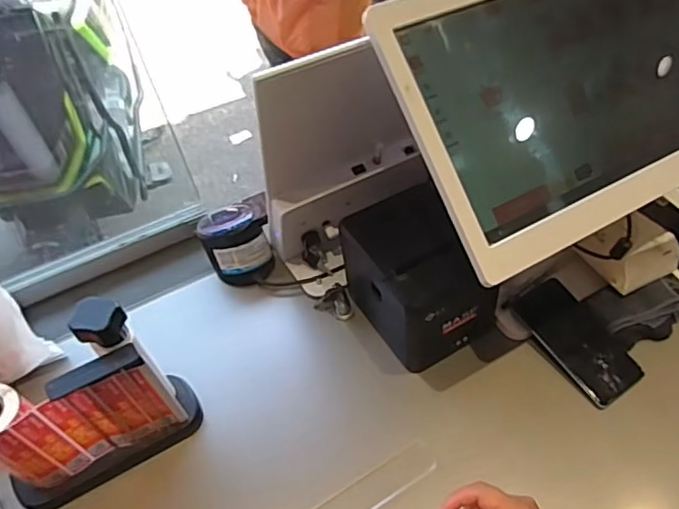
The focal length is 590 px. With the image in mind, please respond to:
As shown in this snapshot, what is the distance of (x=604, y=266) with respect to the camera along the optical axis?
0.678 m

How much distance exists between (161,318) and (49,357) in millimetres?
123

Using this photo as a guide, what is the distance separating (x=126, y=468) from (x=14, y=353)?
0.169m

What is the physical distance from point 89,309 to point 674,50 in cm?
61.1

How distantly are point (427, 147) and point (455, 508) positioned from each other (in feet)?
0.993

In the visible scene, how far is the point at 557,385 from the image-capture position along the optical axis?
2.031 feet

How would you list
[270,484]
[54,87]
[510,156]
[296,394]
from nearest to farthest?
[510,156], [270,484], [296,394], [54,87]

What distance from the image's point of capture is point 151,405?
1.957 feet

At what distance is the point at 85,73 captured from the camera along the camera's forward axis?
6.244ft

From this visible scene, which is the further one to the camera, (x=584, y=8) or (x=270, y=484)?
(x=270, y=484)

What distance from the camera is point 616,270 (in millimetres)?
660

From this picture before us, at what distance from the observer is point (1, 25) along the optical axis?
1.783m

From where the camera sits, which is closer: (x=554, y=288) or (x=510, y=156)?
(x=510, y=156)

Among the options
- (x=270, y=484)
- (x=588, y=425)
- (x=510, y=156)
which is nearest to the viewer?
(x=510, y=156)

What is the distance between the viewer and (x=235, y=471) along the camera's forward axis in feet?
2.238

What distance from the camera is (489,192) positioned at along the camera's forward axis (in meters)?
0.518

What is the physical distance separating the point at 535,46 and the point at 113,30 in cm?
218.9

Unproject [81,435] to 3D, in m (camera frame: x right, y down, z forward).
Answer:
(-0.240, 0.178, 0.591)

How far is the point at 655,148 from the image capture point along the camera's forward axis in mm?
570

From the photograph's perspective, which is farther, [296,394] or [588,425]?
[296,394]

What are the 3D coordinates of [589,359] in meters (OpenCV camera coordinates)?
(0.290, 0.121, 0.629)

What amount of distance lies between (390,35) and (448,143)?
0.318ft

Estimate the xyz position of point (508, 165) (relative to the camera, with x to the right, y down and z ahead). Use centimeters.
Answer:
(15.6, -7.9, 52.8)
